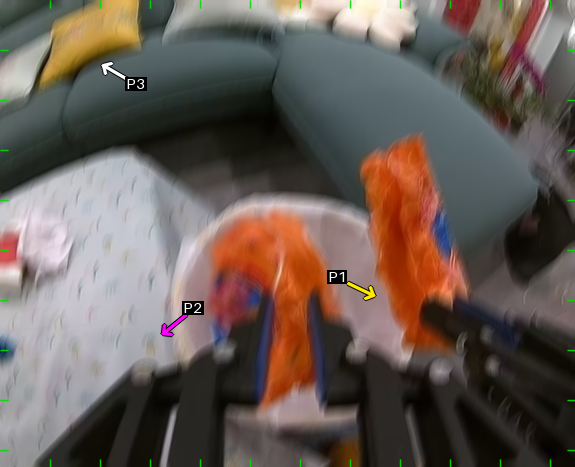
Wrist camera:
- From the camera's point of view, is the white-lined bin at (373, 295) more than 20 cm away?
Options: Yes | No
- Yes
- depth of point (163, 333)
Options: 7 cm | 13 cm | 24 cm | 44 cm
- 24 cm
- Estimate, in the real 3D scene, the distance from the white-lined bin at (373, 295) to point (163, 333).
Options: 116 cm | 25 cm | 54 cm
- 25 cm
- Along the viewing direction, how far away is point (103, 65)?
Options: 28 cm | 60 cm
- 60 cm
